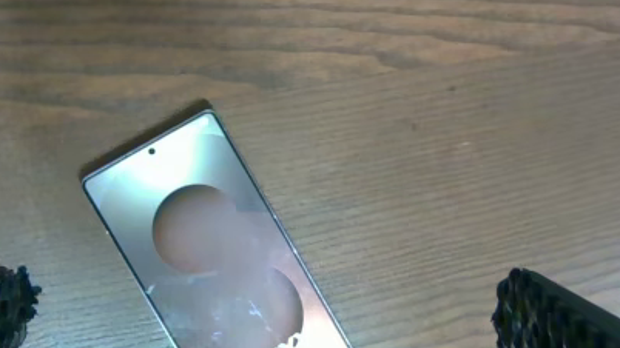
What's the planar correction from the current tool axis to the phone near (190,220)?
It's 37 millimetres left and 86 millimetres down.
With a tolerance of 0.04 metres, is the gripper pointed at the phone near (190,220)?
Nope
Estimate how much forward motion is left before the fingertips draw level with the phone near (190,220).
Close to 137 millimetres.
